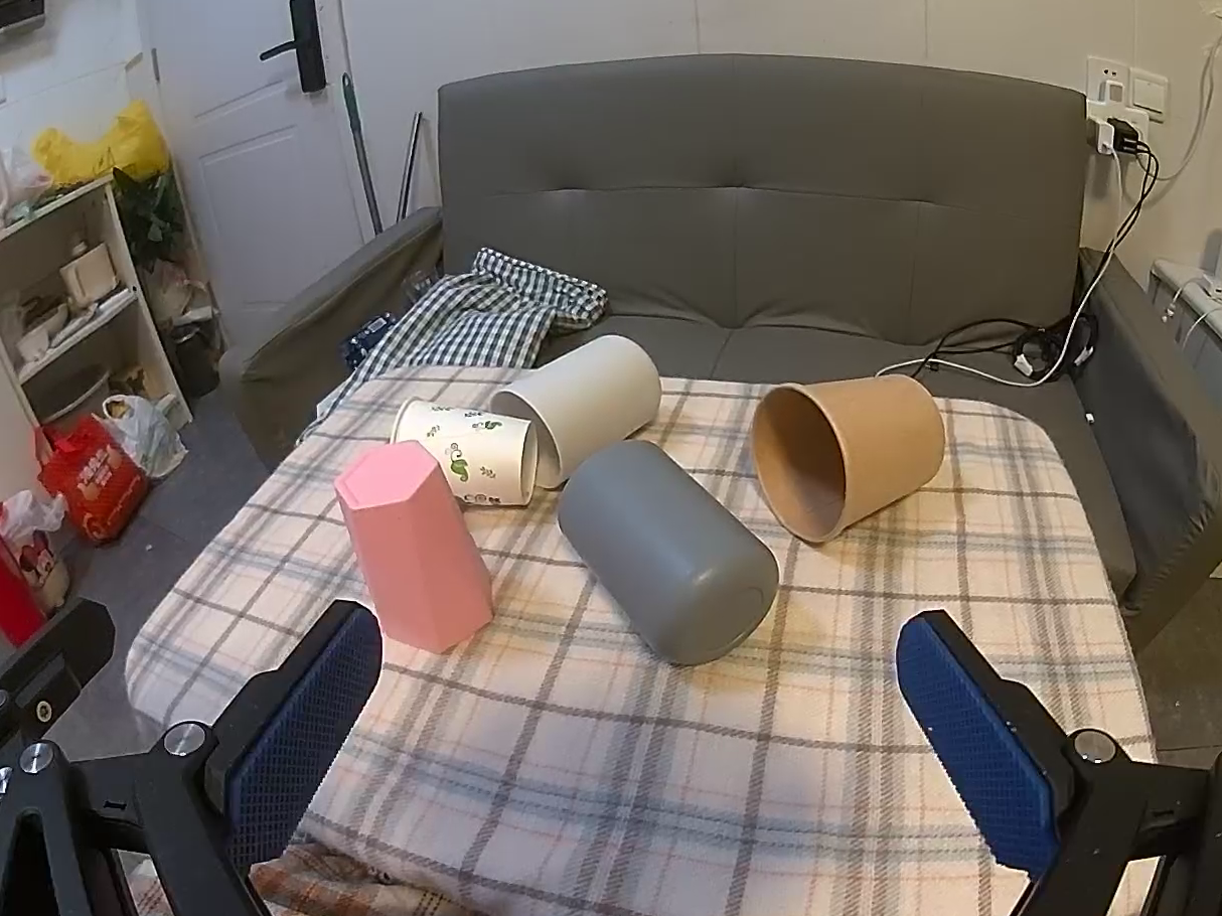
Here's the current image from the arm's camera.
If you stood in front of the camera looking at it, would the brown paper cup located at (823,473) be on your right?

no

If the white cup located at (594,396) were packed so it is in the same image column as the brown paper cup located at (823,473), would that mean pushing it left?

no

